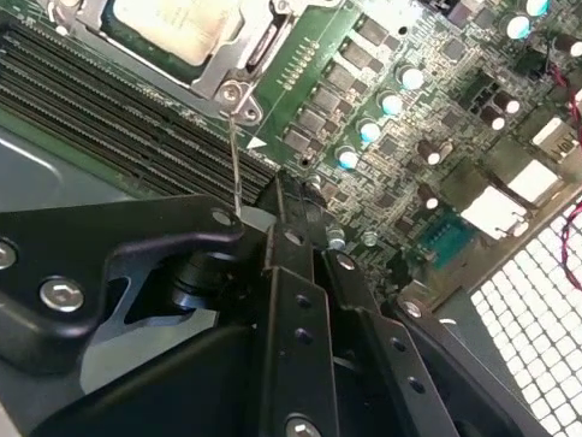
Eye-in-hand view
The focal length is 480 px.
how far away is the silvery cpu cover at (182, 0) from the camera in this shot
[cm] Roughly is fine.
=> Estimated at 17 centimetres.
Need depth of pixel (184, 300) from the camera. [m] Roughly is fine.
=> 0.10 metres.
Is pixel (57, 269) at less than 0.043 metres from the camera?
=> No.
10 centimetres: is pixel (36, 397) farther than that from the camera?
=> No.
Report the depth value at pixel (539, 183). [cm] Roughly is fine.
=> Looks like 19 centimetres.
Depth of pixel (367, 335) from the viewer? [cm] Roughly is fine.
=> 9 centimetres, roughly.
